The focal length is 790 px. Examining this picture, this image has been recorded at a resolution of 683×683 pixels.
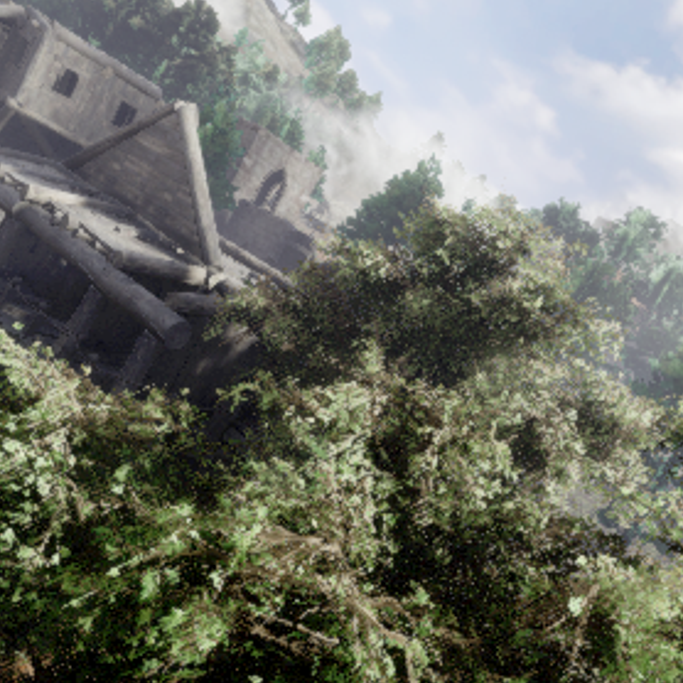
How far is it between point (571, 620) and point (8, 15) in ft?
104

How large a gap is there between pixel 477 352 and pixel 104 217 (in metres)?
10.5

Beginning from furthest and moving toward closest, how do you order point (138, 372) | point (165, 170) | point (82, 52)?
point (82, 52) > point (165, 170) > point (138, 372)

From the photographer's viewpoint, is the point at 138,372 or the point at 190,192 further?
the point at 190,192

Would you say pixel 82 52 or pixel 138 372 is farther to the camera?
pixel 82 52

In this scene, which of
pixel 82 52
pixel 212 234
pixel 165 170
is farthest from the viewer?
pixel 82 52

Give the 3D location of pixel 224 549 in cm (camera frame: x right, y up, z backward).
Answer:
(-43, -81, -300)

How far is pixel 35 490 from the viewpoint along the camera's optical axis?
570 cm

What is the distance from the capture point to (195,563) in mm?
2832

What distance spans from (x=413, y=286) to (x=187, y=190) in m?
8.54

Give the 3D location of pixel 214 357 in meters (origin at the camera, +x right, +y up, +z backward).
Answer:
(-2.86, -0.48, -18.73)

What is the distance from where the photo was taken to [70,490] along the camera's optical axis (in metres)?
5.87

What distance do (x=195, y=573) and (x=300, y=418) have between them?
15.1ft

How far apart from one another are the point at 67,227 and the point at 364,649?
1683 centimetres

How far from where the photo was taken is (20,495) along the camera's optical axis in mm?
5546

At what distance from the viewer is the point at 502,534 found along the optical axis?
577 cm

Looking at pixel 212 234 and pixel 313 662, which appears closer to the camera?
pixel 313 662

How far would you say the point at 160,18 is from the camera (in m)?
82.6

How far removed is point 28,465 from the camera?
551 cm

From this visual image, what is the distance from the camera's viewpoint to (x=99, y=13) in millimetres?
83880

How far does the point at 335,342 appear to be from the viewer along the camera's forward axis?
13.5m

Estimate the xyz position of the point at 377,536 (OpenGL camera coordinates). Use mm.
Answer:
(319, -1657, -6444)

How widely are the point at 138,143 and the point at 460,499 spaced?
1833 centimetres
